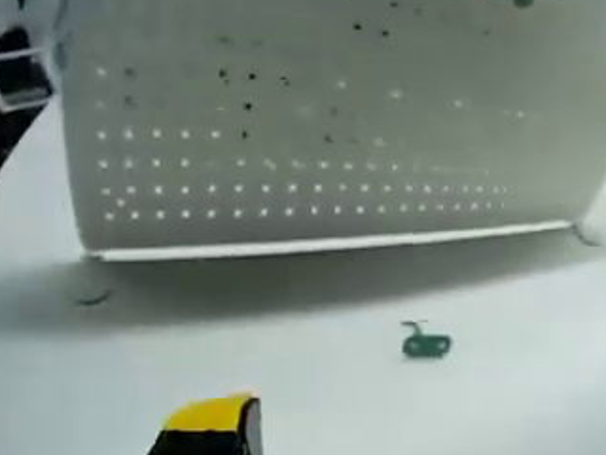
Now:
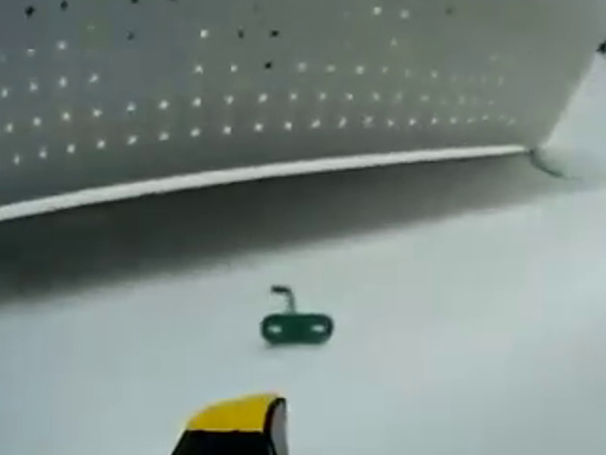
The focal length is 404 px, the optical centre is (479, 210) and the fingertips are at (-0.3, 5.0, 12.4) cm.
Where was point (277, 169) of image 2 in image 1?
[377, 239]
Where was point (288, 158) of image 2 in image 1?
[386, 231]
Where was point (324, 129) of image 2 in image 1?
[414, 211]
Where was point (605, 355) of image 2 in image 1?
out of view
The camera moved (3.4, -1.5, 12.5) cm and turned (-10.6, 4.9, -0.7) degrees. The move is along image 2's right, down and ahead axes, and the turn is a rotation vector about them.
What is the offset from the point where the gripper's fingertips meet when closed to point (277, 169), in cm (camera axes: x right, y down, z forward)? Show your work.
Same point in image 1: (377, 239)
Lens distortion: too large to triangulate
Depth by eye ~ 31.4 cm
Right of the camera ~ -17.3 cm
Down from the camera ~ -3.5 cm
From the fingertips = (right, down, depth) - fingertips = (-17.3, -3.5, 31.4) - (-0.3, 5.0, 12.4) = (-17.0, -8.5, 19.0) cm
Between the fingers? no
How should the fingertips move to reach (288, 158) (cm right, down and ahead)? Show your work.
Same point in image 1: (386, 231)
Lens distortion: too large to triangulate
Depth by eye ~ 31.5 cm
Right of the camera ~ -16.3 cm
Down from the camera ~ -4.4 cm
From the fingertips = (right, down, depth) - fingertips = (-16.3, -4.4, 31.5) - (-0.3, 5.0, 12.4) = (-16.0, -9.4, 19.1) cm
Between the fingers? no
